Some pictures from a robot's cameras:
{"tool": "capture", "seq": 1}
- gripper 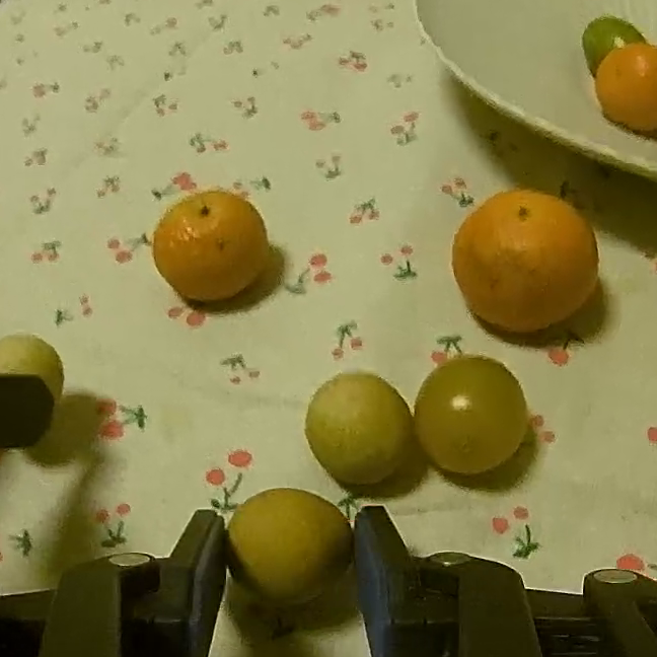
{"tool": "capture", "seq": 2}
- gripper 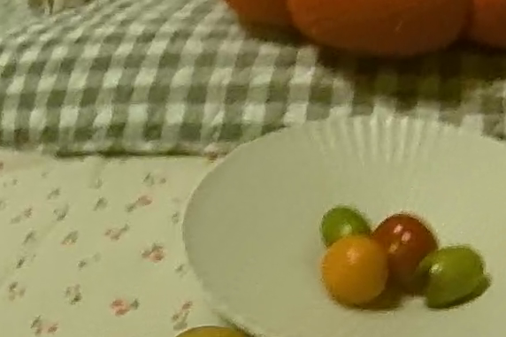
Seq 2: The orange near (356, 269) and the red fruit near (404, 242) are 30 mm apart.
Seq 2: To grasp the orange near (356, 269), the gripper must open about 34 mm.
